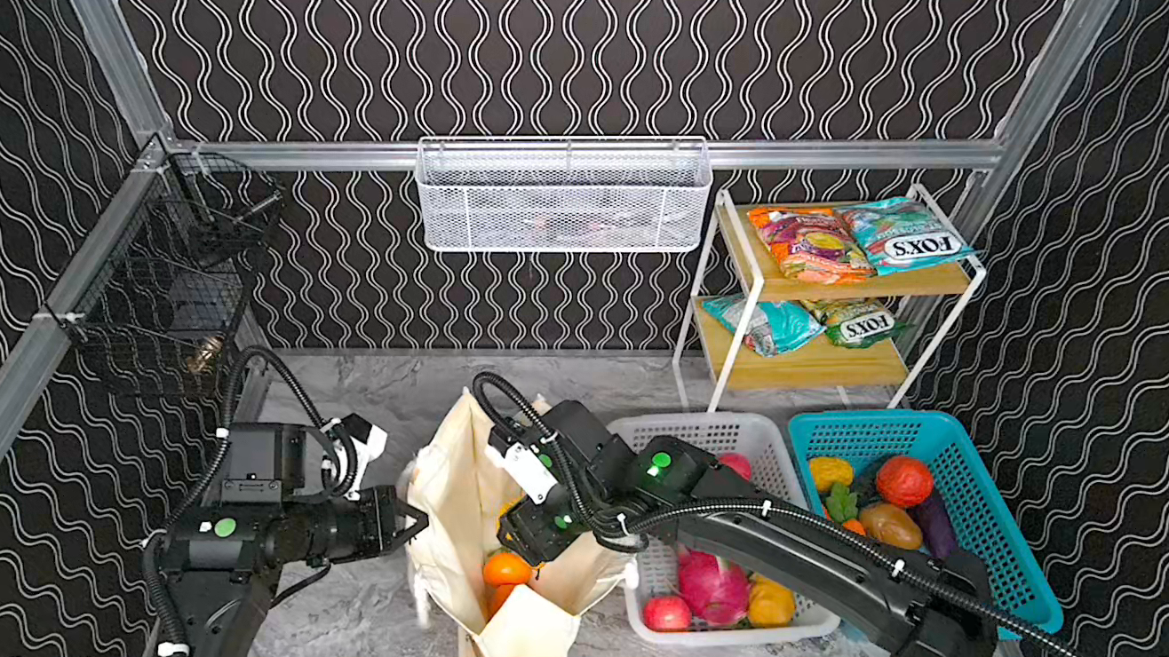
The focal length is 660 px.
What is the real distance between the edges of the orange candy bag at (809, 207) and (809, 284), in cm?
13.1
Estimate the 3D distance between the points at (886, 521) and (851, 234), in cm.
40.3
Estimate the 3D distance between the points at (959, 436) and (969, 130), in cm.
43.7
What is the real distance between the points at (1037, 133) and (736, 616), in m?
0.773
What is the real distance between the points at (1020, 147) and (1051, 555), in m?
0.559
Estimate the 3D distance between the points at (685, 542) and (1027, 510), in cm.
66.1
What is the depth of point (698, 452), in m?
0.559
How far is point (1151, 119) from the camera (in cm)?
72.9
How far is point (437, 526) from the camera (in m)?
0.752
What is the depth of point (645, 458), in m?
0.564
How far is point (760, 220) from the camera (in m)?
0.889
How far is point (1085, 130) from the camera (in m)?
0.827
